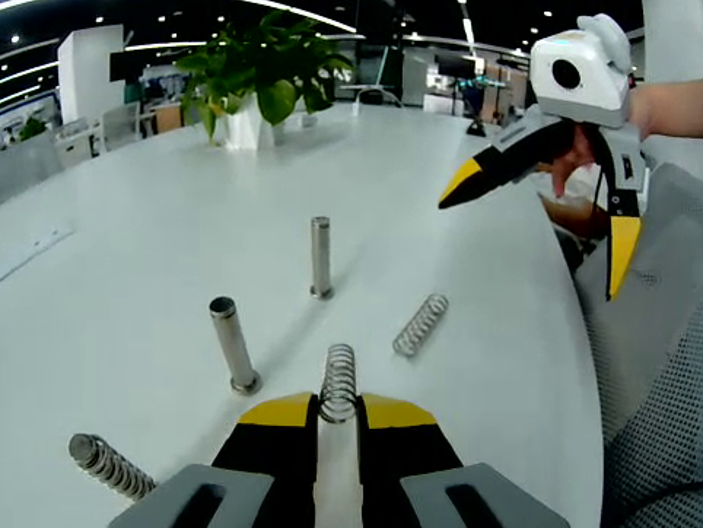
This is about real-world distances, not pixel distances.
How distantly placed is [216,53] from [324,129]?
0.400 metres

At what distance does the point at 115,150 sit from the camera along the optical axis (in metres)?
0.752

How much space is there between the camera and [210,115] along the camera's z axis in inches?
21.25

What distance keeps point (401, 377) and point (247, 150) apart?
572 mm

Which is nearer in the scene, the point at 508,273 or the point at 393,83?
the point at 508,273

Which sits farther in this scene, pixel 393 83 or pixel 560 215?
pixel 393 83

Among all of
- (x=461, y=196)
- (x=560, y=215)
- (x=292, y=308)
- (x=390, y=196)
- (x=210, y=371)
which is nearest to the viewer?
(x=210, y=371)

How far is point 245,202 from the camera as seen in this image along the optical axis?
0.357 m

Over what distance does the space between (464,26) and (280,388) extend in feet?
21.354

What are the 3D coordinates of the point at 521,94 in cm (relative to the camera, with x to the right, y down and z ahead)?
(300.3, -290.6, 417.9)

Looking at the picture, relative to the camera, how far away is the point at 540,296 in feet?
0.745

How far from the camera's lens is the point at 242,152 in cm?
57.8

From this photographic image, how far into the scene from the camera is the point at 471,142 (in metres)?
0.822

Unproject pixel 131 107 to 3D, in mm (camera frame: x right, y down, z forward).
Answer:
(-2104, -1542, 2158)

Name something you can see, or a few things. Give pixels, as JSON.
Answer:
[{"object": "grey mesh chair", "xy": [696, 390]}]

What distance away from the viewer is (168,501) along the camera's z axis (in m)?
0.043

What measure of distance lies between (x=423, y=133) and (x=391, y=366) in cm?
84.4

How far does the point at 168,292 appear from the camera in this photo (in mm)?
209
